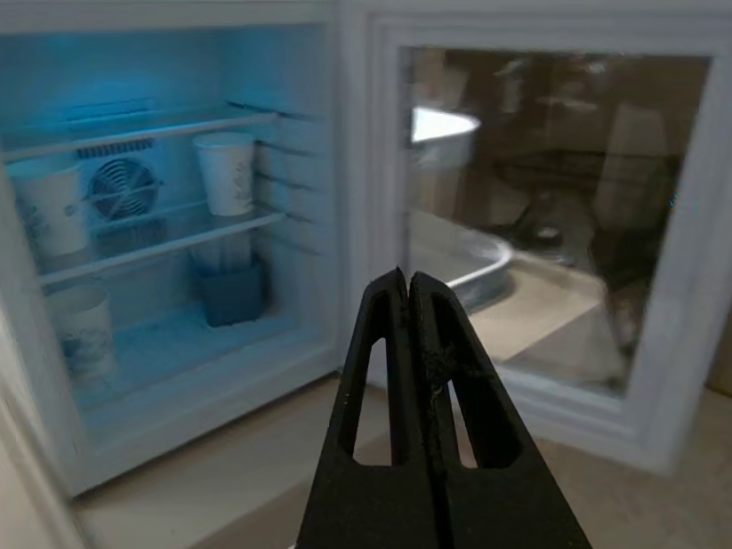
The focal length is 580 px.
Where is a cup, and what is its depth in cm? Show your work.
Position in the image: (225, 148)
Endpoints: (201, 173), (252, 173)
Span in the image = 252 - 201 = 51 px
Real span: about 5.9 cm
Distance = focal length * real span / span in the image = 580 * 5.9 / 51 = 67.1 cm
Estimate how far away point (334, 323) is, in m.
0.730
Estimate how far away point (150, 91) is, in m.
0.678
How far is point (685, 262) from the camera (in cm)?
48.4
